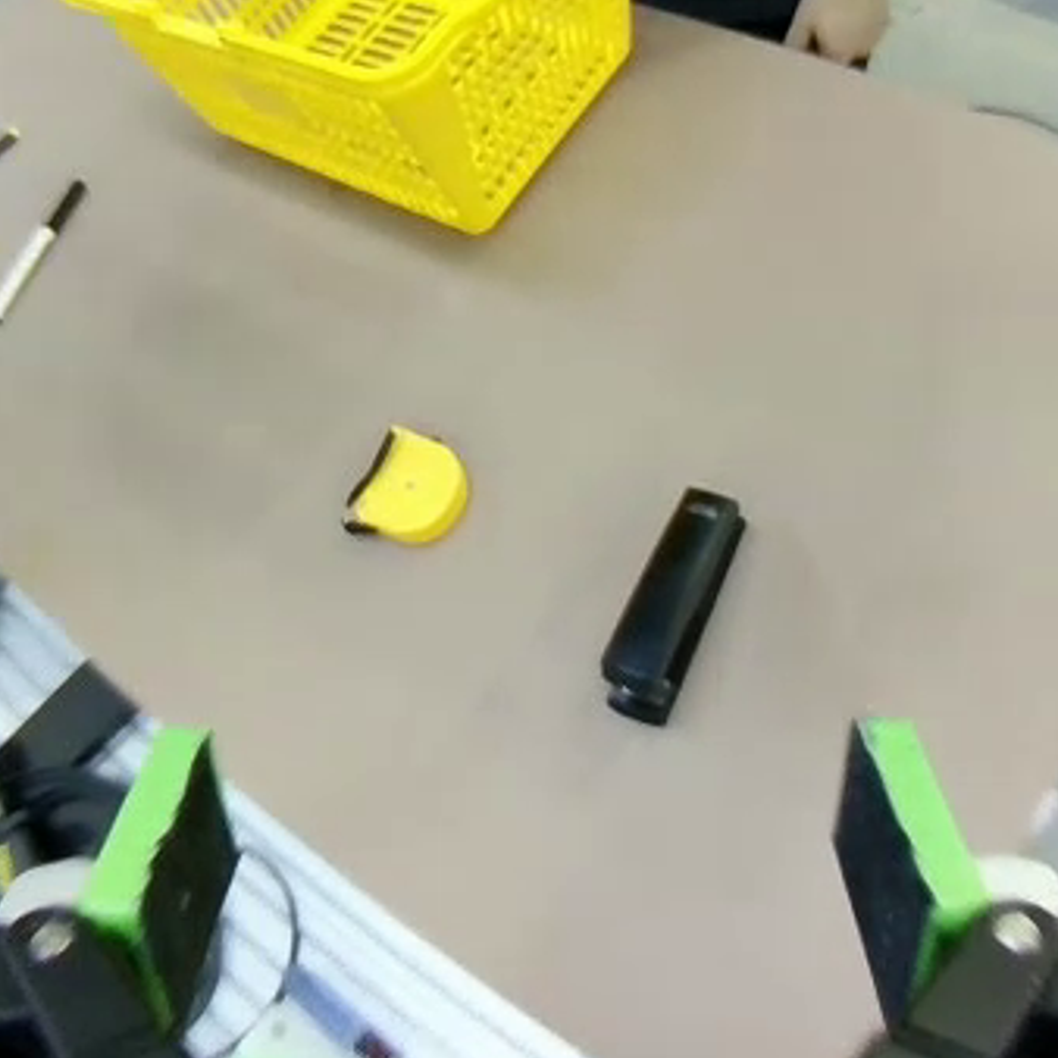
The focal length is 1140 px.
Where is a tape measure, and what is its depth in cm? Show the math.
Location: (414, 489)
Edge pixels: (388, 540), (437, 442)
Apparent size = √((437 - 388)² + (540 - 442)²) = 110 px
Actual size ≈ 6.1 cm
Distance from the camera = focal length · actual size / apparent size = 1140 · 6.1 / 110 = 63.2 cm
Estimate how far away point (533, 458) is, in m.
0.644
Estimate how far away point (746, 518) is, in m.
0.594
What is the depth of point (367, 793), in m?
0.571
